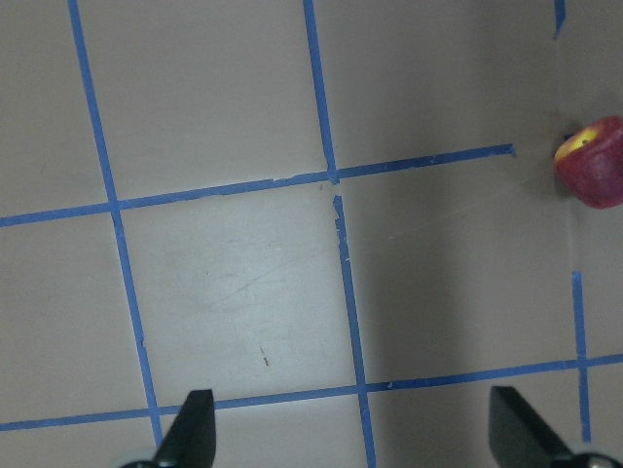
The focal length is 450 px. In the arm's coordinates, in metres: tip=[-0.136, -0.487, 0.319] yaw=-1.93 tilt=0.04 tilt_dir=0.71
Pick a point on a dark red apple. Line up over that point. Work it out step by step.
Dark red apple: pixel (589, 160)
Going straight down, the gripper lands at: (339, 261)
Error right in the image ≈ 0.221 m
Error up in the image ≈ 0.096 m
Image right, in the arm's axes = (cos(yaw), sin(yaw)) = (cos(-1.93), sin(-1.93)) = (-0.352, -0.936)
Image up, in the arm's axes = (-sin(yaw), cos(yaw)) = (0.936, -0.352)
Move = error right × image right + error up × image up = 0.221 × (-0.352, -0.936) + 0.096 × (0.936, -0.352) = (0.012, -0.241) m
Target = tip + move = (-0.136, -0.487) + (0.012, -0.241) = (-0.124, -0.728) m
Distance to move = √(0.012² + (-0.241)²) = 0.241 m
Lined up already (within 0.02 m)? 0.241 ≥ 0.02, so no
